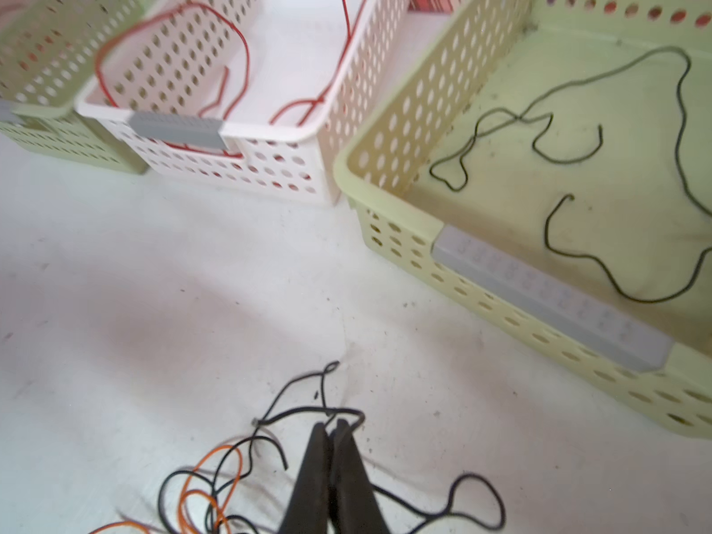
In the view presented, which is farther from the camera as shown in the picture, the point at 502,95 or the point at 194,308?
the point at 502,95

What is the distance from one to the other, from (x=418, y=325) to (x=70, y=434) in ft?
0.832

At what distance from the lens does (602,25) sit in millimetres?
274

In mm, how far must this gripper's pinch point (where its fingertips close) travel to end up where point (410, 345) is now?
110

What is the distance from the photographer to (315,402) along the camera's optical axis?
0.613 feet

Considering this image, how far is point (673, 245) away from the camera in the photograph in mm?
200

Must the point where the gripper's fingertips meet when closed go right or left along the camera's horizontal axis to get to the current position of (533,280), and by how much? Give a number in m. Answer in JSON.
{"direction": "right", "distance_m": 0.076}

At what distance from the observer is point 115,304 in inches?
9.10

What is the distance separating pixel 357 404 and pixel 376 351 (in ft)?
0.107

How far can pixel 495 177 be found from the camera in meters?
0.235

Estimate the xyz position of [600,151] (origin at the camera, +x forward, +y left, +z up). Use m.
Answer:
(0.233, -0.173, 0.077)

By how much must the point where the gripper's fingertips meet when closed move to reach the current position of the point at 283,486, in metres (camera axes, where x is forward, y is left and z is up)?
(0.076, 0.032, -0.069)

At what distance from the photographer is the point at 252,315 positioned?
0.705 ft

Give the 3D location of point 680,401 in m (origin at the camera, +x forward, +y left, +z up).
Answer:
(0.135, -0.130, -0.050)

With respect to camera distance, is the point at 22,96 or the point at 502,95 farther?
the point at 22,96

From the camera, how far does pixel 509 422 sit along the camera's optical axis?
174 millimetres

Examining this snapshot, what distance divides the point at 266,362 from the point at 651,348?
0.186 meters

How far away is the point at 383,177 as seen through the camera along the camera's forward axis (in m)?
0.200

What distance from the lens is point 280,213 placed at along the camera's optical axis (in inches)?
9.79

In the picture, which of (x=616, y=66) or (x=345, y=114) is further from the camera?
(x=616, y=66)

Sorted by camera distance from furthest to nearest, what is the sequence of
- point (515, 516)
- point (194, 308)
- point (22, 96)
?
1. point (22, 96)
2. point (194, 308)
3. point (515, 516)

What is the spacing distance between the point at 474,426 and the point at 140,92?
359 millimetres

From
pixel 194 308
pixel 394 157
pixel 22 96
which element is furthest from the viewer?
pixel 22 96

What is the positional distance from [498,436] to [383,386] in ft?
0.214

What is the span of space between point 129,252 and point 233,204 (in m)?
0.103

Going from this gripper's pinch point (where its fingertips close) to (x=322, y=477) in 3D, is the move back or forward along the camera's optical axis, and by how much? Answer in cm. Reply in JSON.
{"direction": "back", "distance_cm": 2.5}

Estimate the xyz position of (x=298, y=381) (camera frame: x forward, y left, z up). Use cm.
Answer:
(19.3, 3.9, -7.0)
